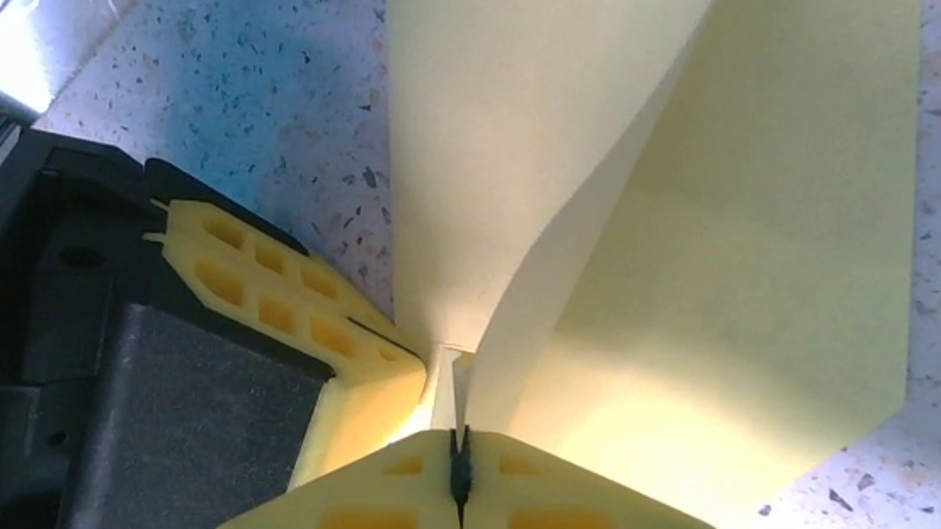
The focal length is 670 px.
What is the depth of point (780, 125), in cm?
11.2
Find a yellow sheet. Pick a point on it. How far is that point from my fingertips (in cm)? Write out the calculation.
Where the fingertips would meet: at (463, 468), depth ≈ 9.3 cm
Yellow sheet: at (584, 39), depth ≈ 12.7 cm
Ahead = object depth - fingertip depth = 12.7 - 9.3 = 3.4 cm
Right of the fingertips ≈ 2.4 cm
Down from the fingertips ≈ -6.9 cm
Distance = √(ahead² + right² + down²) = √(3.4² + 2.4² + (-6.9)²) = 8.1 cm
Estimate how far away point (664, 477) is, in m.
0.12
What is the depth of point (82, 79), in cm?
20.2
